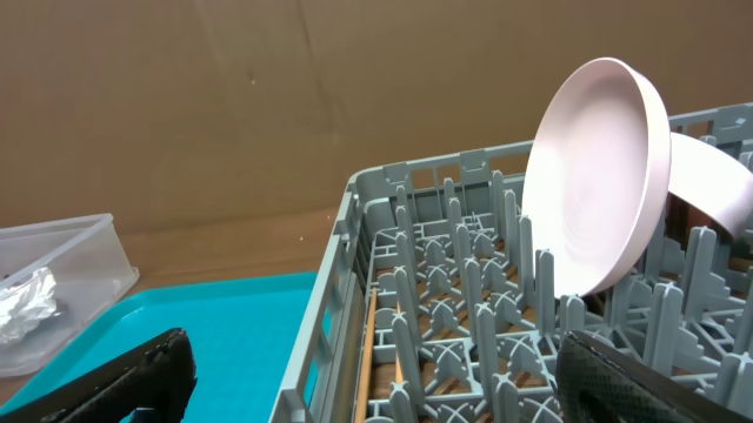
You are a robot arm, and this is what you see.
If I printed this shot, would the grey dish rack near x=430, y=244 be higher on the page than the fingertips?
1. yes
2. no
1
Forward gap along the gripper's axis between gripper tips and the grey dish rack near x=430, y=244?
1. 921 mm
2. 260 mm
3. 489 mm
2
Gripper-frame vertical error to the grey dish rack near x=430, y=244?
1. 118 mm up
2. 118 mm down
2
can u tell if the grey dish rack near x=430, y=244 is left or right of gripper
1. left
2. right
2
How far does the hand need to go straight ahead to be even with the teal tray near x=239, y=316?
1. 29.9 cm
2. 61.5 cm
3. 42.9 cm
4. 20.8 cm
4
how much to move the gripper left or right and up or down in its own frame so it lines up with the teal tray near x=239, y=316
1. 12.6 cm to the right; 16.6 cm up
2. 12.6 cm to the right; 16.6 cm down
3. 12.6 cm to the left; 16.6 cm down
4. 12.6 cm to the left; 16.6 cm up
3
